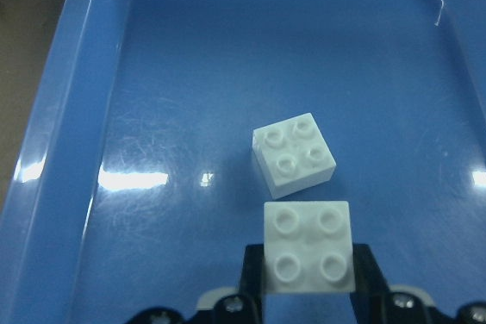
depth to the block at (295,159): 7.6 in
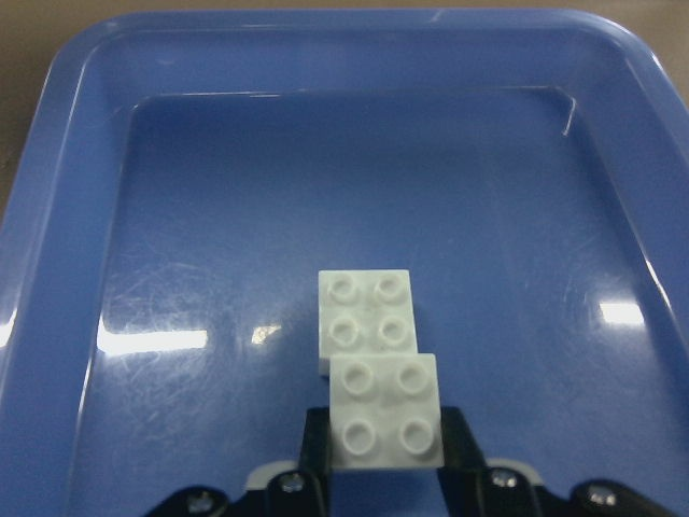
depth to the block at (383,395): 5.7 in
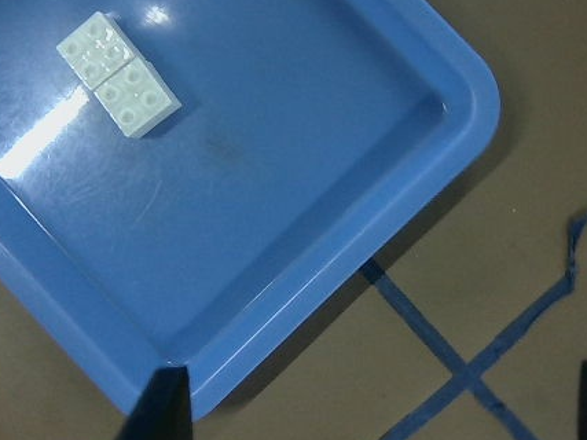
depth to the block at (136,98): 13.8 in
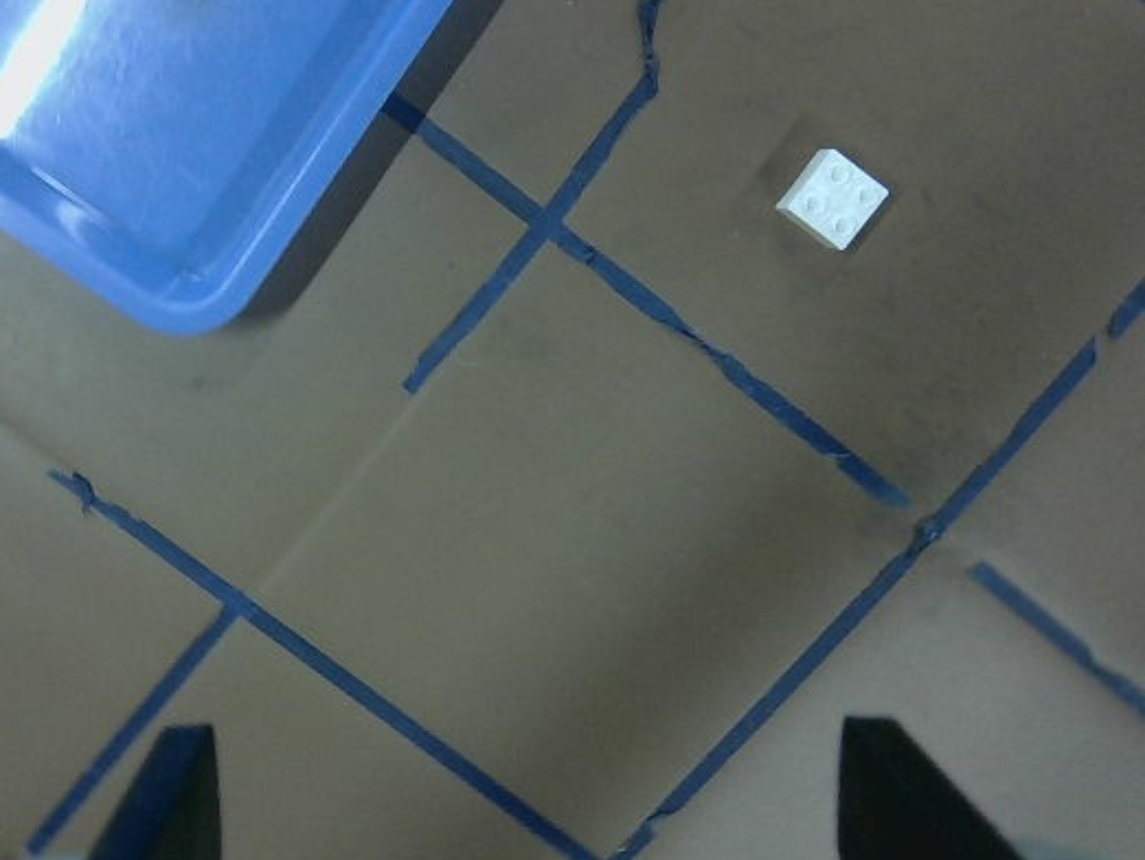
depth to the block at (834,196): 17.4 in
